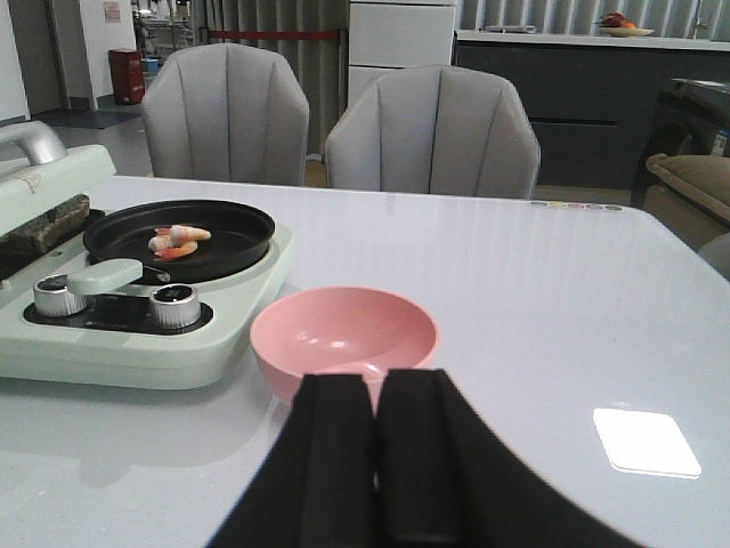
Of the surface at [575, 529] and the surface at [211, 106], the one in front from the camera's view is the surface at [575, 529].
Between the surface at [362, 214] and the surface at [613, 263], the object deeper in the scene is the surface at [362, 214].
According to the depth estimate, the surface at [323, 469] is 8 cm from the camera.
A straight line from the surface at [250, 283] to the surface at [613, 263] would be 45 cm long.
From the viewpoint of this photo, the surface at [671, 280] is 64 cm away.
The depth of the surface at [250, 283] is 46 cm.
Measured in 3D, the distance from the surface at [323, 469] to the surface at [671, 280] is 66 cm.
